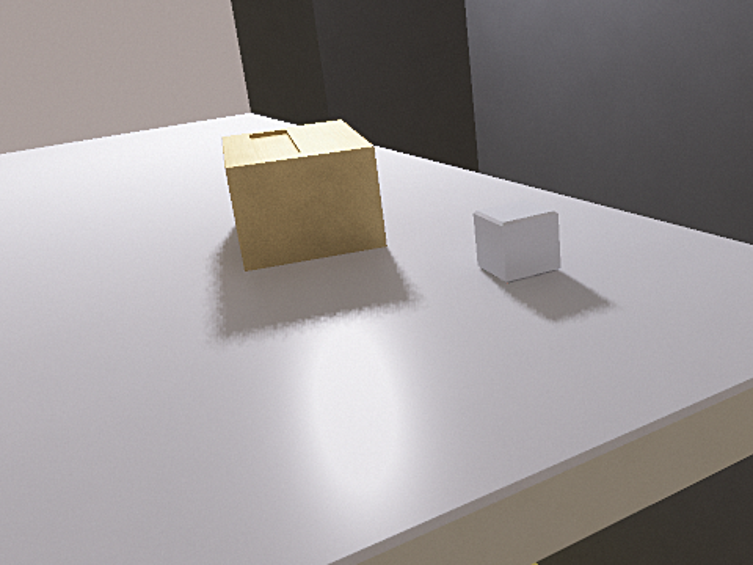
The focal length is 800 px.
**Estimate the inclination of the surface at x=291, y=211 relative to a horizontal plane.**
Roughly 90 deg.

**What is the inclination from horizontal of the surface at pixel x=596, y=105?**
Roughly 90 deg.

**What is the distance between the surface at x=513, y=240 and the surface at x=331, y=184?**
Roughly 4.5 inches.

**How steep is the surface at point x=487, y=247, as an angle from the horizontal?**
Roughly 90 deg.

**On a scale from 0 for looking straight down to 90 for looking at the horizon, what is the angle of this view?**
Roughly 70 deg.

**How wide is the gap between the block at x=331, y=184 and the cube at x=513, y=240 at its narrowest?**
Roughly 2.7 inches.

